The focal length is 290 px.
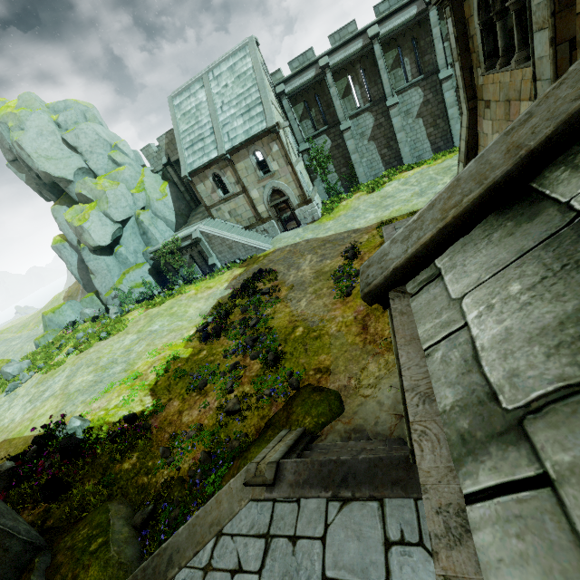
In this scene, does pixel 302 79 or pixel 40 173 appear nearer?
pixel 302 79

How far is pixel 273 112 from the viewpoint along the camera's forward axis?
66.4 ft

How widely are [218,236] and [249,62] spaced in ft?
42.1

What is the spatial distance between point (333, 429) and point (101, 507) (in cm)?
675

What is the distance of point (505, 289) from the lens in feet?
5.41

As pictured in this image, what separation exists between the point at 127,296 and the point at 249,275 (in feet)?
42.5

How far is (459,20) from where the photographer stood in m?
8.07

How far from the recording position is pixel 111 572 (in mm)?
6293

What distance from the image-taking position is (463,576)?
1033mm

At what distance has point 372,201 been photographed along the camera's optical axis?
2128 cm

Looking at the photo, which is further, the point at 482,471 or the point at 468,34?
the point at 468,34

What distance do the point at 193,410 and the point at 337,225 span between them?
49.4ft

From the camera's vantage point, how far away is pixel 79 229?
24.1 metres

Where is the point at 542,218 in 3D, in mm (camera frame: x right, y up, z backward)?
(1505, 424, -1729)

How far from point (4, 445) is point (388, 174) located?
28.1m

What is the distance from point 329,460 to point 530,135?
5.79 m

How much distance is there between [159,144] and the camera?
2753 centimetres

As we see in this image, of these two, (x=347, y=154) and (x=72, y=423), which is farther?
(x=347, y=154)

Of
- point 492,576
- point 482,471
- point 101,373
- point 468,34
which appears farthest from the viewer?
point 101,373

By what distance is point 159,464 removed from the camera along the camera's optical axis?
9086 millimetres

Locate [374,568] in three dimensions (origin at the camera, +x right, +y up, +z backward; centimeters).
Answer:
(120, -396, -412)

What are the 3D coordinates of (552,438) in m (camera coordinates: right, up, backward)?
(0.97, -0.55, -1.07)

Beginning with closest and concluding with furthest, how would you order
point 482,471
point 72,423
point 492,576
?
point 492,576, point 482,471, point 72,423
